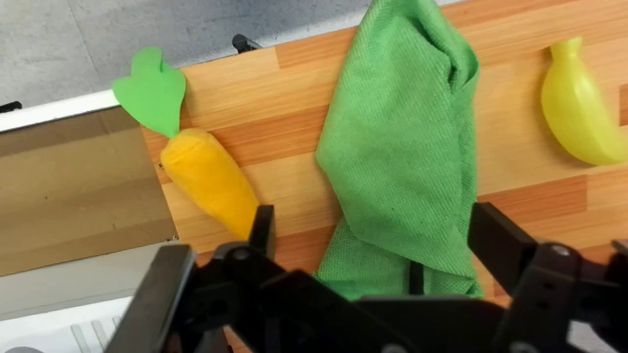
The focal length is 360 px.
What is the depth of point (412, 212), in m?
0.263
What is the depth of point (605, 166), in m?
0.265
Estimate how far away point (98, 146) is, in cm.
37.6
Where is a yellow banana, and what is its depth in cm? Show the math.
Pixel: (578, 107)
Opposite edges: (551, 54), (603, 165)
Size in pixels = √((603 − 551)² + (165 − 54)²) = 123 px
Actual size ≈ 8.4 cm
Depth = focal length × actual size ÷ size in pixels = 360 × 8.4 ÷ 123 = 24.6 cm
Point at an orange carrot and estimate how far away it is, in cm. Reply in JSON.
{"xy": [211, 176], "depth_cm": 24.4}
